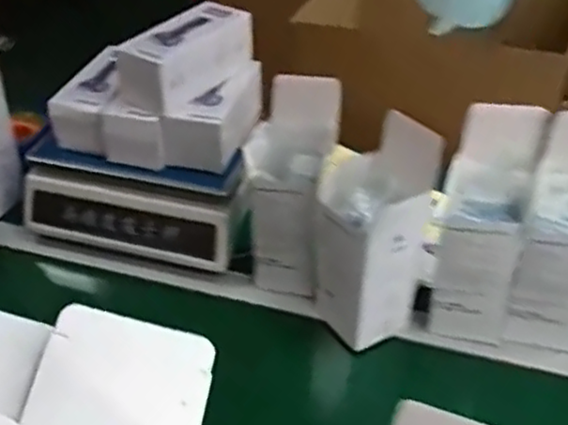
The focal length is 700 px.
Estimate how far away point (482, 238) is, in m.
0.669
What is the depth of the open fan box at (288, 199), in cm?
77.9
